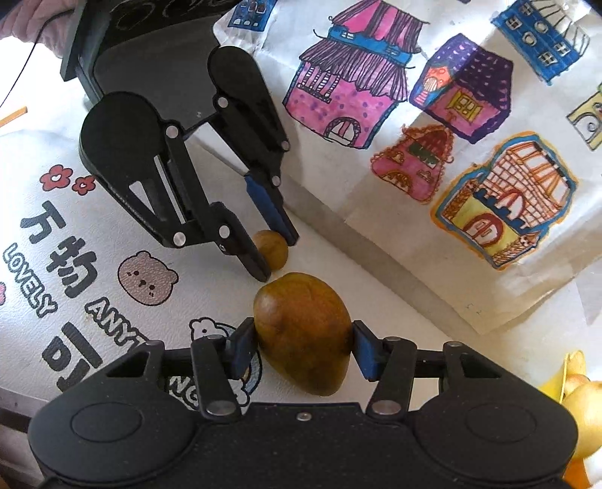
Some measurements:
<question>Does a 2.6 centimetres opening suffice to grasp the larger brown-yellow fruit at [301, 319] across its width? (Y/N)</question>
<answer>N</answer>
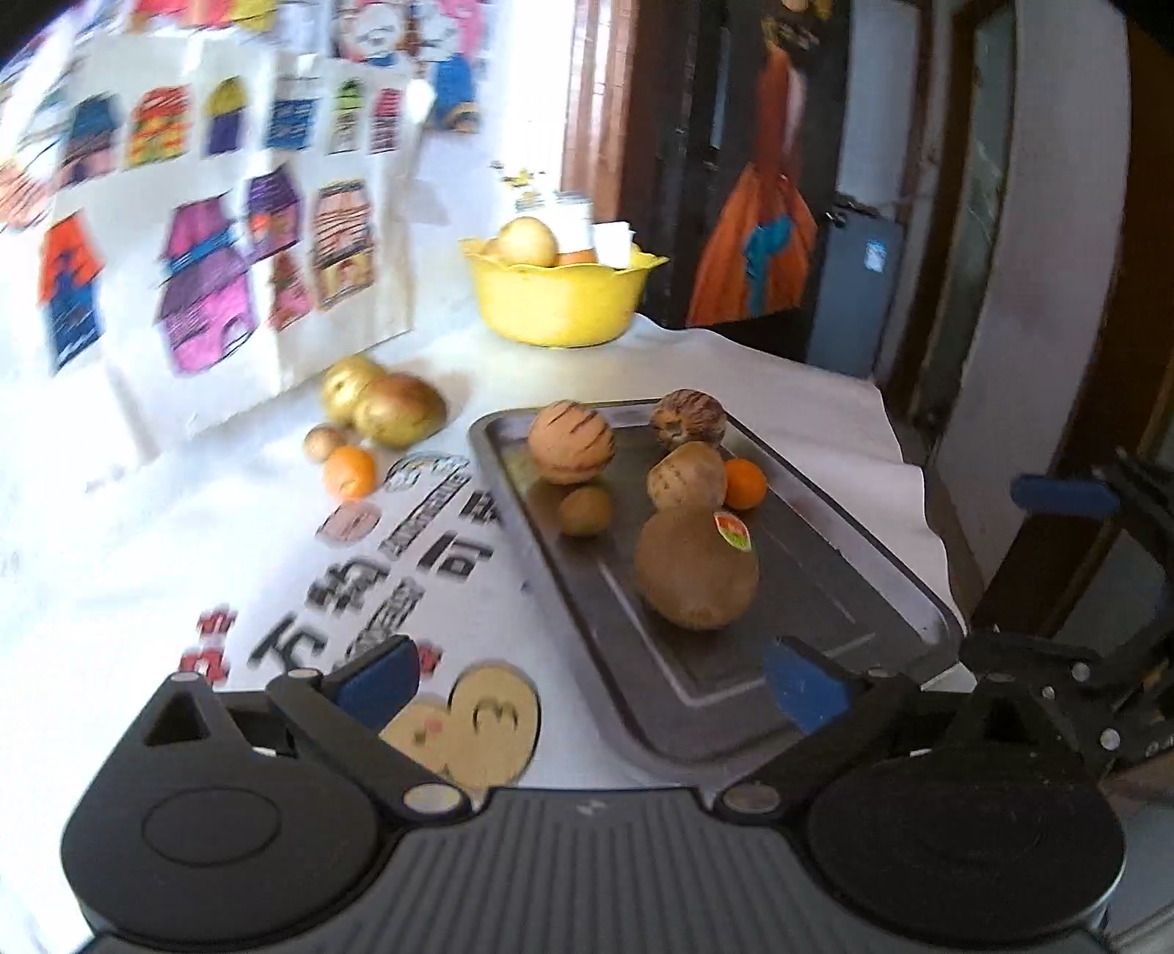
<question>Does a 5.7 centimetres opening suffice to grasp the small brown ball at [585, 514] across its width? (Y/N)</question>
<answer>Y</answer>
